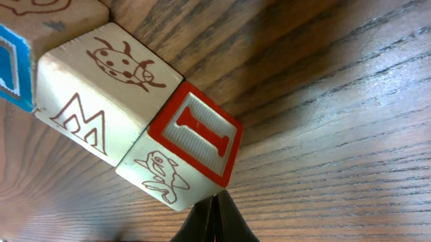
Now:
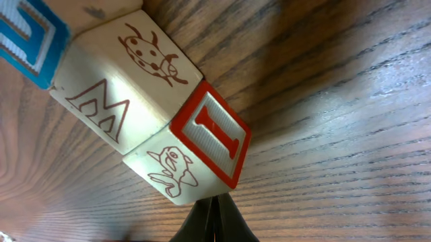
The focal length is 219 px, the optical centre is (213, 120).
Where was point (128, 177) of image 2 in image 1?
[116, 182]
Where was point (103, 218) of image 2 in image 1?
[94, 220]
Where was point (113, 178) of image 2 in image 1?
[102, 183]
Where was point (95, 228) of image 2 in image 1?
[86, 229]
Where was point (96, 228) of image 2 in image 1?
[88, 230]
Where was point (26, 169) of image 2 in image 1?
[15, 175]
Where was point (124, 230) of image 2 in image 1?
[116, 231]
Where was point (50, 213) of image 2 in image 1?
[41, 216]
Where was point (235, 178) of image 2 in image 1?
moved
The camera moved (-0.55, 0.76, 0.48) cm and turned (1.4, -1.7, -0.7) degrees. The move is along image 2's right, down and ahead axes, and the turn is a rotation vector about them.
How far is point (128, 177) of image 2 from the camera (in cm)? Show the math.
In image 1: (116, 182)
Lens distortion: small
With the camera's turn undone = (116, 182) rotated by (-1.4, 1.7, 0.7) degrees = (122, 186)
Shift in y = 186 - 177 = 9 px, too small to triangulate
Depth by eye ≈ 14.7 cm
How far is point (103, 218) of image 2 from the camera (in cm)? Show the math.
In image 1: (94, 220)
Lens distortion: small
With the camera's turn undone = (94, 220) rotated by (-1.4, 1.7, 0.7) degrees = (100, 223)
Shift in y = 223 - 218 = 5 px, too small to triangulate
Depth by eye ≈ 21.4 cm
